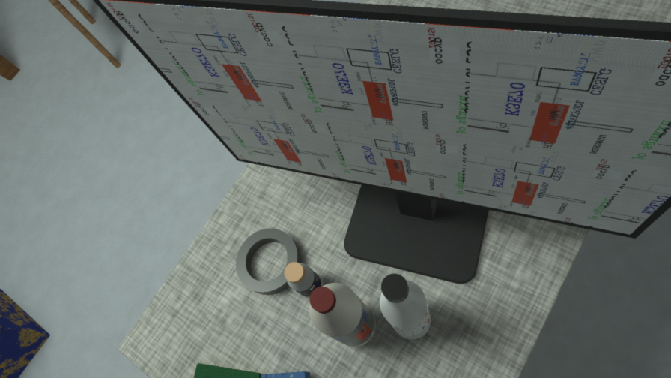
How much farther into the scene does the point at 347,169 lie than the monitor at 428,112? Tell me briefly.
7.7 inches more distance.

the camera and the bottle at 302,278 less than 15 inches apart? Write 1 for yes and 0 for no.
0

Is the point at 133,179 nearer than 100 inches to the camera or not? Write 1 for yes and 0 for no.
1

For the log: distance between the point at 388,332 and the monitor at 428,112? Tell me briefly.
15.7 inches or so.

